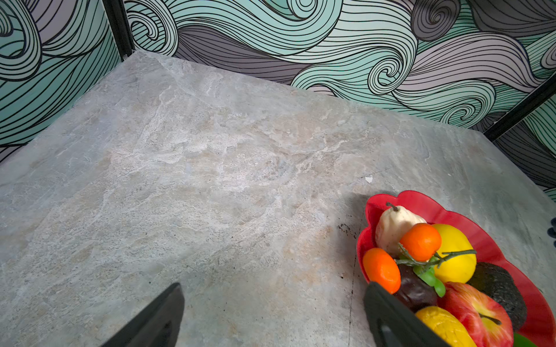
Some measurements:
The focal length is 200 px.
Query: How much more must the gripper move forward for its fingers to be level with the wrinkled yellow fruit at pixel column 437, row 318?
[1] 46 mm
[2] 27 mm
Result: 1
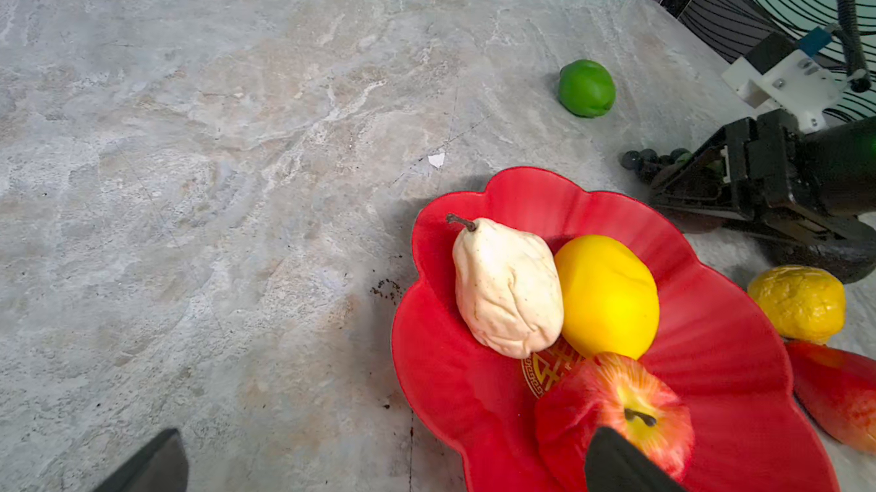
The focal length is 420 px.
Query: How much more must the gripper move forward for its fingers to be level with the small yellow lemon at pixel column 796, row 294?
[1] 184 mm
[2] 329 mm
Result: 1
